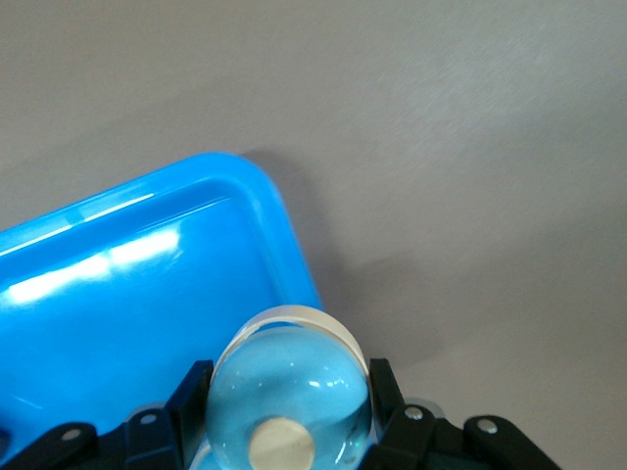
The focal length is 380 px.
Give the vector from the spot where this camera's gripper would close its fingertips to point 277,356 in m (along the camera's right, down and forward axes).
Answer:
(-0.001, -0.021, -0.043)

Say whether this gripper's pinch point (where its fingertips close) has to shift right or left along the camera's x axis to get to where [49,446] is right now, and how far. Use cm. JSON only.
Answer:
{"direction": "left", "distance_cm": 5.8}

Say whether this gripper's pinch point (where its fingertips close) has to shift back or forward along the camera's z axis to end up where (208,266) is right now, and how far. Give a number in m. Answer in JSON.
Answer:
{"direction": "forward", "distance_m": 0.063}

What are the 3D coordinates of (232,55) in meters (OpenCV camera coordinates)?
(-0.048, -0.104, 0.216)

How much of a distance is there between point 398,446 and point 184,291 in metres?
0.171

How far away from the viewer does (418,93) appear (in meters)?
0.212

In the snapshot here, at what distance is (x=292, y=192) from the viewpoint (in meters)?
0.222

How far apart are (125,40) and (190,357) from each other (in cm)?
19.3

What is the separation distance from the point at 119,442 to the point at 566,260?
0.232 metres

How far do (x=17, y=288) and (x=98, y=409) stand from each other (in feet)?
0.304

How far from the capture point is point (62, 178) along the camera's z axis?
0.757ft

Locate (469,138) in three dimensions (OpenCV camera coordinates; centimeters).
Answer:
(8.7, -5.5, 21.2)

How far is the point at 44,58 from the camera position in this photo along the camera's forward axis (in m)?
0.223

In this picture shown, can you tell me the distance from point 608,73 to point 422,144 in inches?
4.13

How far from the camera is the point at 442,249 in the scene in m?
0.220

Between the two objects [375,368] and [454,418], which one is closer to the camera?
[375,368]

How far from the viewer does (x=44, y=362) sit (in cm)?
24.1

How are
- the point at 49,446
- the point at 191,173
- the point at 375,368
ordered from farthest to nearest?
the point at 191,173
the point at 375,368
the point at 49,446

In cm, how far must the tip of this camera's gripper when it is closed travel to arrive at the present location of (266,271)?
7.4

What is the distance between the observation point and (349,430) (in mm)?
119

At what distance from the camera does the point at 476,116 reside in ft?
0.691

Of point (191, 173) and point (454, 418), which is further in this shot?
point (454, 418)

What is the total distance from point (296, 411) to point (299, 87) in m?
0.171

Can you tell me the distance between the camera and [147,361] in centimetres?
23.6

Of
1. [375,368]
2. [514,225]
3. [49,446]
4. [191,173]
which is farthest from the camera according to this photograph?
[514,225]

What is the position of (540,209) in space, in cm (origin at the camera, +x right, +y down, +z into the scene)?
(12.7, -1.6, 21.4)
